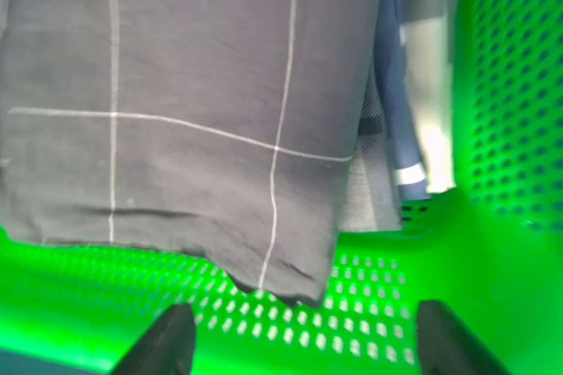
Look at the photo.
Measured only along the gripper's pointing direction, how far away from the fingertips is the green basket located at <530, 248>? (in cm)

It's 4 cm.

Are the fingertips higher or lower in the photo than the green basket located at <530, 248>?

In the photo, the fingertips appear lower than the green basket located at <530, 248>.

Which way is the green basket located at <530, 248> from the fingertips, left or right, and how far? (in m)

Maybe 0.09 m right.

